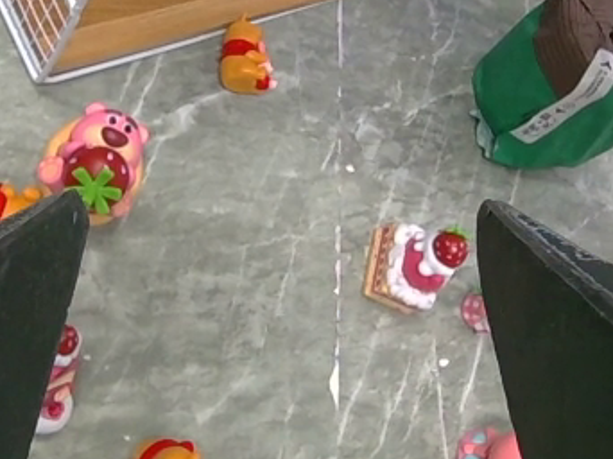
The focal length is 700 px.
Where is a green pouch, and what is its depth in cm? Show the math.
Position in the image: (588, 65)
Opposite edges: (527, 15), (612, 146)
Size in the image = sqrt((612 - 527)^2 + (146 - 15)^2) = 156 px
True size: about 11.6 cm
Distance from the camera = focal length * true size / size in the image = 700 * 11.6 / 156 = 52.1 cm
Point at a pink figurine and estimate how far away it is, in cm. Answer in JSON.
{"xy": [60, 415], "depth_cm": 31.5}
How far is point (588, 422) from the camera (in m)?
0.089
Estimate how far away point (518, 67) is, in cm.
52.7
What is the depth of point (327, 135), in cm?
48.0
